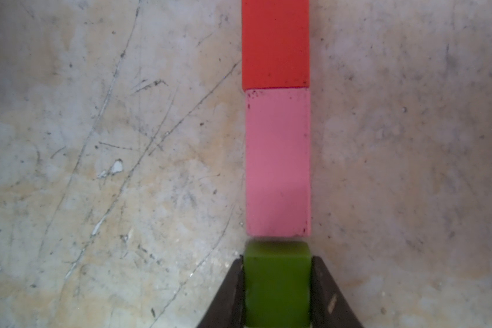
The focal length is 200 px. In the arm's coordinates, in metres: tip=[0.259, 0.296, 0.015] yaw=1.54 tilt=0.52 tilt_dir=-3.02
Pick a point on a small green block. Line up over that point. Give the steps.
Small green block: pixel (277, 289)
Where the gripper would land: (275, 275)
Gap right in the picture ≈ 0.001 m
Gap up in the picture ≈ -0.002 m
Picture right, in the arm's axes = (cos(yaw), sin(yaw)) = (cos(1.54), sin(1.54)) = (0.031, 1.000)
Picture up, in the arm's axes = (-sin(yaw), cos(yaw)) = (-1.000, 0.031)
Move = gap right × picture right + gap up × picture up = 0.001 × (0.031, 1.000) + (-0.002) × (-1.000, 0.031) = (0.002, 0.001) m
Goal = tip + move = (0.259, 0.296) + (0.002, 0.001) = (0.261, 0.297) m
Length of the move = √(0.002² + 0.001²) = 0.002 m
Lined up before moving (within 0.02 m)? 0.002 < 0.02, so yes
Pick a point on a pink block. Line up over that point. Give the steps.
Pink block: pixel (279, 161)
Where the gripper would land: (275, 275)
Gap right in the picture ≈ 0.001 m
Gap up in the picture ≈ 0.051 m
Picture right, in the arm's axes = (cos(yaw), sin(yaw)) = (cos(1.54), sin(1.54)) = (0.031, 1.000)
Picture up, in the arm's axes = (-sin(yaw), cos(yaw)) = (-1.000, 0.031)
Move = gap right × picture right + gap up × picture up = 0.001 × (0.031, 1.000) + 0.051 × (-1.000, 0.031) = (-0.051, 0.003) m
Goal = tip + move = (0.259, 0.296) + (-0.051, 0.003) = (0.208, 0.299) m
Length of the move = √((-0.051)² + 0.003²) = 0.051 m
Lined up before moving (within 0.02 m)? 0.051 ≥ 0.02, so no
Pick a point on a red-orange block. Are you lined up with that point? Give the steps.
Red-orange block: pixel (275, 39)
Where the gripper would land: (275, 275)
Gap right in the picture ≈ 0.000 m
Gap up in the picture ≈ 0.100 m
Picture right, in the arm's axes = (cos(yaw), sin(yaw)) = (cos(1.54), sin(1.54)) = (0.031, 1.000)
Picture up, in the arm's axes = (-sin(yaw), cos(yaw)) = (-1.000, 0.031)
Move = gap right × picture right + gap up × picture up = 0.000 × (0.031, 1.000) + 0.100 × (-1.000, 0.031) = (-0.100, 0.003) m
Goal = tip + move = (0.259, 0.296) + (-0.100, 0.003) = (0.159, 0.299) m
Length of the move = √((-0.100)² + 0.003²) = 0.100 m
Lined up (within 0.02 m)? 0.100 ≥ 0.02, so no
